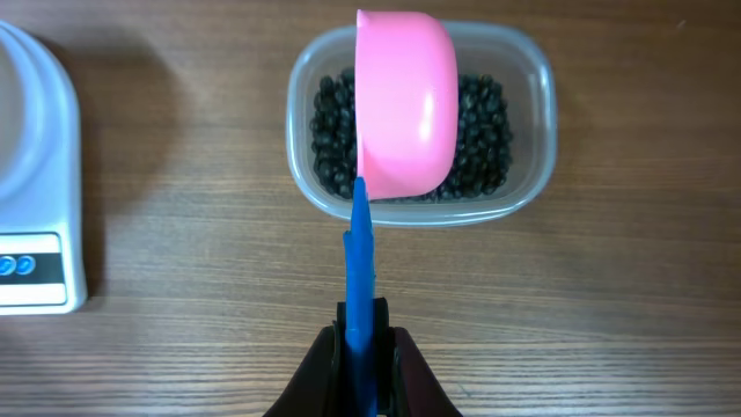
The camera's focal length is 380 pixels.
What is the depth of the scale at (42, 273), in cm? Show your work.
True size ≈ 19.7 cm
Edges: (43, 46), (43, 313)
Size in pixels = 313 - 46 = 267 px
Distance = focal length × true size / size in pixels = 380 × 19.7 / 267 = 28.0 cm
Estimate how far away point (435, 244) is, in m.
0.297
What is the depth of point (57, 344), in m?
0.293
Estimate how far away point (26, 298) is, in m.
0.275
